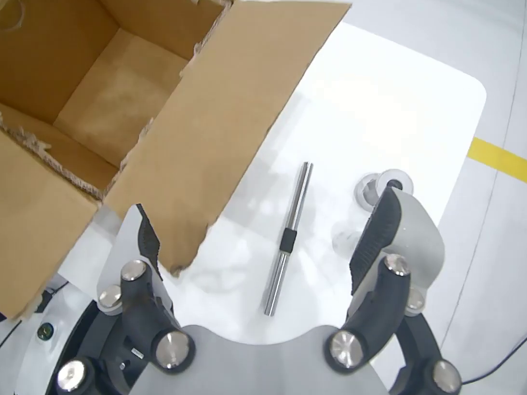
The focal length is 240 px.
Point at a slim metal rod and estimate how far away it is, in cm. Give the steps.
Pixel: (278, 269)
Opposite edges: (266, 314), (308, 162)
Span in the image = sqrt((308 - 266)^2 + (314 - 162)^2) = 158 px
Physical span: about 21.9 cm
Depth = focal length * physical span / span in the image = 240 * 21.9 / 158 = 33.3 cm
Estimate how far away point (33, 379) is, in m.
0.556
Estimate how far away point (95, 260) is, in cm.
35.4
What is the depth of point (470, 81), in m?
0.362
